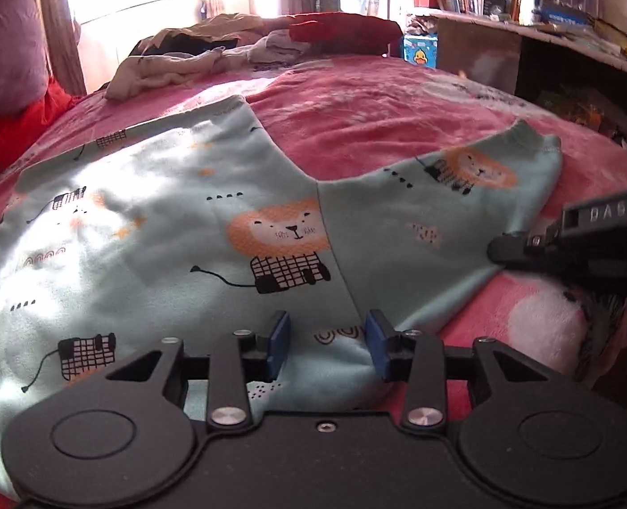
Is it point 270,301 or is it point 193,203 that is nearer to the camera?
point 270,301

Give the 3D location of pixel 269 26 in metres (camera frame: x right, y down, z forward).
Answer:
(-0.121, -0.592, 0.711)

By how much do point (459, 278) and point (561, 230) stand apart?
65 millimetres

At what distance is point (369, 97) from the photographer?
0.41 m

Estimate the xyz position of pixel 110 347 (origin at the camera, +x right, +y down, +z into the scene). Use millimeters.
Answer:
(-108, 50, 148)

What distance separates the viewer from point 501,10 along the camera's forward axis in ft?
3.17

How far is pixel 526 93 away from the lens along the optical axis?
85.4 centimetres

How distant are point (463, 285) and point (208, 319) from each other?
134 mm

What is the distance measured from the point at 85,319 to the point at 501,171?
32.3 cm

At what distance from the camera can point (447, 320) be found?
0.496 feet

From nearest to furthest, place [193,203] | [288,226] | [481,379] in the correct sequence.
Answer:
[481,379] → [288,226] → [193,203]

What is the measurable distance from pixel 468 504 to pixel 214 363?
6.9cm

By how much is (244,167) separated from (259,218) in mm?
74

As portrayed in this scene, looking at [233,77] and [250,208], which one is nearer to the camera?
[250,208]

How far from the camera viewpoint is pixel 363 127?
327mm

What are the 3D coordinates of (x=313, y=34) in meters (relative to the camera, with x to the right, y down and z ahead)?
(-0.006, -0.524, 0.670)

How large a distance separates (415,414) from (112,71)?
361.2 cm

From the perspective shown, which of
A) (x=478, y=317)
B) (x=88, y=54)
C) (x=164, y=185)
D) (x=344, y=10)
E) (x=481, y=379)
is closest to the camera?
(x=481, y=379)

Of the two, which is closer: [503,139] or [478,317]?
[478,317]

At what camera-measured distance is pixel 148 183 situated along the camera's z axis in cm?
26.5

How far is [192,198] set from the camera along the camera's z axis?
0.774 feet

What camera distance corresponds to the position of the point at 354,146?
0.974ft

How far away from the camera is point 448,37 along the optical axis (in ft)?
3.25
